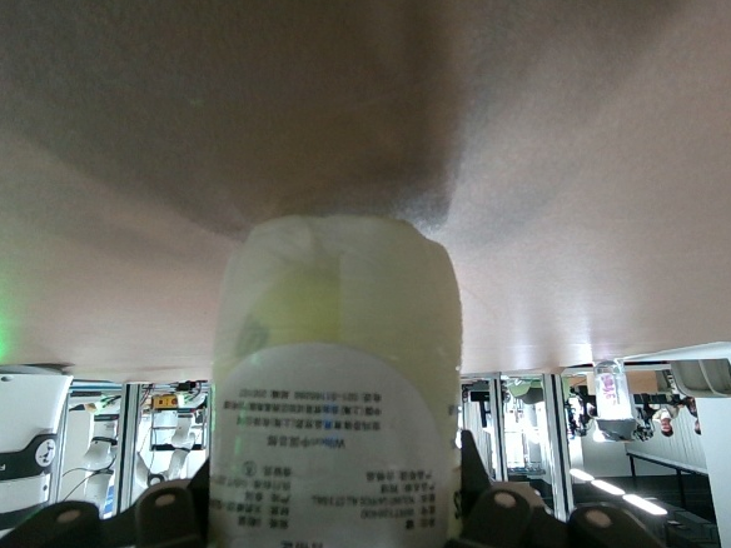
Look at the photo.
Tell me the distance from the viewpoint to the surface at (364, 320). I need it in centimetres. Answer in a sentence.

The surface at (364, 320) has a depth from the camera of 10.8 cm.

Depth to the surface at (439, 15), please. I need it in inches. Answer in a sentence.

From the lens, the surface at (439, 15) is about 2.6 in away.

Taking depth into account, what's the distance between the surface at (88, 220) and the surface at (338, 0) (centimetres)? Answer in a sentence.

The segment joining the surface at (88, 220) and the surface at (338, 0) has a length of 10.8 cm.

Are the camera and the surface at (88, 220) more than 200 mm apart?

no

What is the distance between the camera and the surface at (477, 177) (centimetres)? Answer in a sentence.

The distance from the camera to the surface at (477, 177) is 11.7 cm.

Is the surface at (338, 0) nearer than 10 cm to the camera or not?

yes

